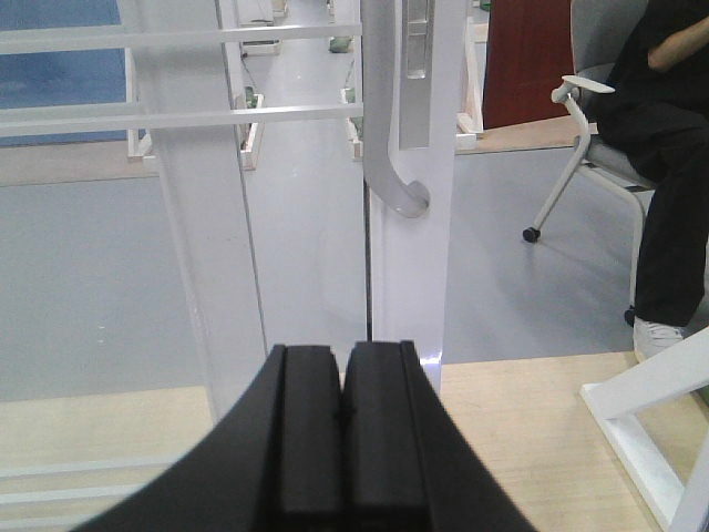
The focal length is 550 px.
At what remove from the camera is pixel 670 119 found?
1.328 m

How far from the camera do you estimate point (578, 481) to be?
1.091 m

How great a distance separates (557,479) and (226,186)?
946 millimetres

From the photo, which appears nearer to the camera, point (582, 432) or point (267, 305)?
point (267, 305)

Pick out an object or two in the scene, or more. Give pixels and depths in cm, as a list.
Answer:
- seated person [664,167]: 131.7 cm
- wheeled chair [586,144]: 159.7 cm

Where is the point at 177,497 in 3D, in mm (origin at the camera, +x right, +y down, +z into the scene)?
(-20, 32, 69)

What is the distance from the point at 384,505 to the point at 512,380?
137.4 cm

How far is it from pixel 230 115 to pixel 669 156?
117.8 centimetres

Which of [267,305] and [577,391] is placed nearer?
[267,305]

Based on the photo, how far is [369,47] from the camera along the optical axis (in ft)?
1.470

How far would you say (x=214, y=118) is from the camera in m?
0.480

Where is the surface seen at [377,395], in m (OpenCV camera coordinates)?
(0.007, 0.026, 0.092)

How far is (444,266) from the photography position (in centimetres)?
54.6

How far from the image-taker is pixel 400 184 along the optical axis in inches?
18.36

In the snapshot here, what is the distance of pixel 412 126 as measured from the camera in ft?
1.582

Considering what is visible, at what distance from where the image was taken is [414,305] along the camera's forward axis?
1.874ft

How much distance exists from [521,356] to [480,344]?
0.109 meters

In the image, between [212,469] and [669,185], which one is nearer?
[212,469]
